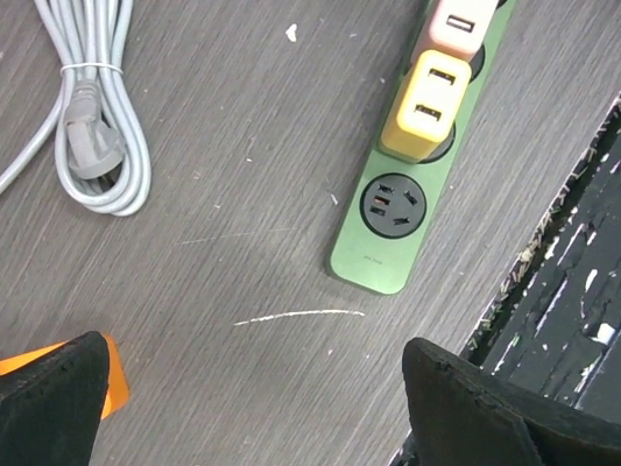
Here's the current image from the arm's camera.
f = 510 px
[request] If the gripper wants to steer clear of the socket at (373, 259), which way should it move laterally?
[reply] left
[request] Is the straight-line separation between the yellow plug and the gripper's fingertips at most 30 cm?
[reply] yep
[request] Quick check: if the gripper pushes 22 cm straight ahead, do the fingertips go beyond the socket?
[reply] yep
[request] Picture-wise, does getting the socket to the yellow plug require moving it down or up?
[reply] up
